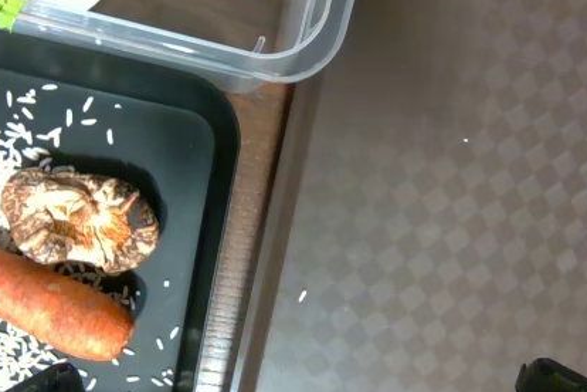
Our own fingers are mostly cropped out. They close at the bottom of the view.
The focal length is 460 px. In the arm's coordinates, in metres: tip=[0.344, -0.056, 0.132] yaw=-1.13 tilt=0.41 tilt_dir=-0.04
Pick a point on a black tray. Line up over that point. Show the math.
Black tray: at (211, 179)
Where the gripper would land: (245, 264)
Gap right in the picture ≈ -0.016 m
Gap up in the picture ≈ 0.042 m
Picture right, in the arm's axes = (cos(yaw), sin(yaw)) = (cos(-1.13), sin(-1.13)) = (0.427, -0.904)
Picture up, in the arm's axes = (-sin(yaw), cos(yaw)) = (0.904, 0.427)
Move = gap right × picture right + gap up × picture up = -0.016 × (0.427, -0.904) + 0.042 × (0.904, 0.427) = (0.031, 0.032) m
New position = tip + move = (0.344, -0.056) + (0.031, 0.032) = (0.375, -0.024) m
Distance to move = √(0.031² + 0.032²) = 0.045 m
Lined up before the move (within 0.02 m)? 0.045 ≥ 0.02, so no
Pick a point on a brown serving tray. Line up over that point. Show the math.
Brown serving tray: at (498, 222)
Where the gripper would land: (245, 264)
Gap right in the picture ≈ 0.138 m
Gap up in the picture ≈ 0.021 m
Picture right, in the arm's axes = (cos(yaw), sin(yaw)) = (cos(-1.13), sin(-1.13)) = (0.427, -0.904)
Picture up, in the arm's axes = (-sin(yaw), cos(yaw)) = (0.904, 0.427)
Move = gap right × picture right + gap up × picture up = 0.138 × (0.427, -0.904) + 0.021 × (0.904, 0.427) = (0.078, -0.116) m
New position = tip + move = (0.344, -0.056) + (0.078, -0.116) = (0.422, -0.172) m
Distance to move = √(0.078² + (-0.116)²) = 0.140 m
Lined up before the move (within 0.02 m)? 0.140 ≥ 0.02, so no
